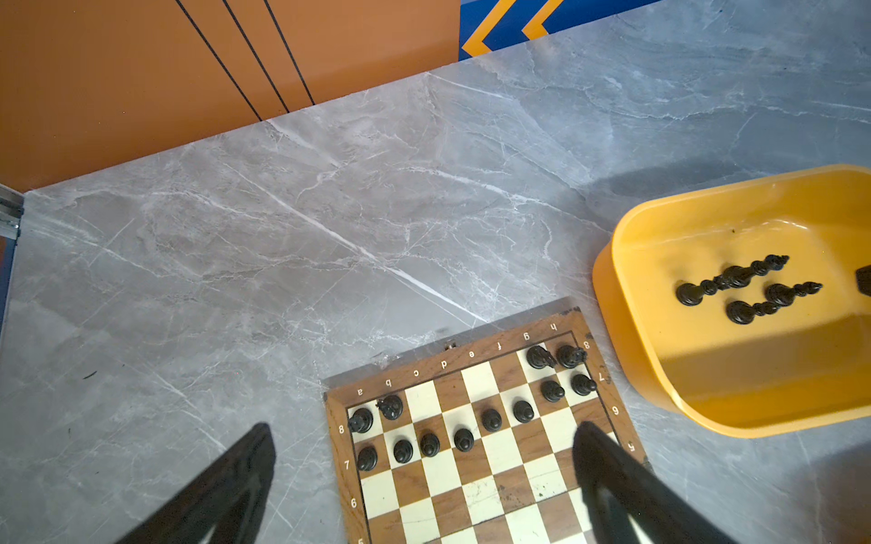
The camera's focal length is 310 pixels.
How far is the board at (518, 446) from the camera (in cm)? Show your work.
Physical size ≈ 23.8 cm
Opposite edges: (342, 504), (626, 412)
Size in pixels = √((626 - 342)² + (504 - 412)²) = 299 px
Depth = focal length × physical size / size in pixels = 310 × 23.8 / 299 = 24.7 cm
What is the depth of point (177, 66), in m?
0.327
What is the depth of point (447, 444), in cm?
24.9
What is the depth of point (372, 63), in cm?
38.7
